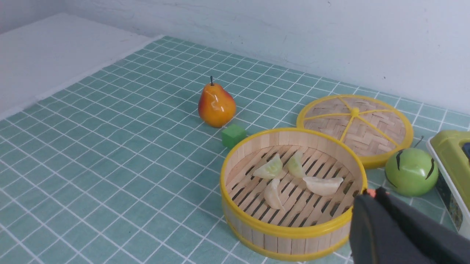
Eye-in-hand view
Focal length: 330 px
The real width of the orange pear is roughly 8.1 cm.
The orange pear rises 9.0 cm from the table.
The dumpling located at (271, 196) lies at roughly 52.6 cm from the camera.
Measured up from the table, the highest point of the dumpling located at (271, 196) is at 3.1 cm.
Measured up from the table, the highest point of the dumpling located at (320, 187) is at 5.1 cm.
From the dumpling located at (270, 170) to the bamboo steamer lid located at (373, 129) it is 22.7 cm.
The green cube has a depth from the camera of 64.8 cm.
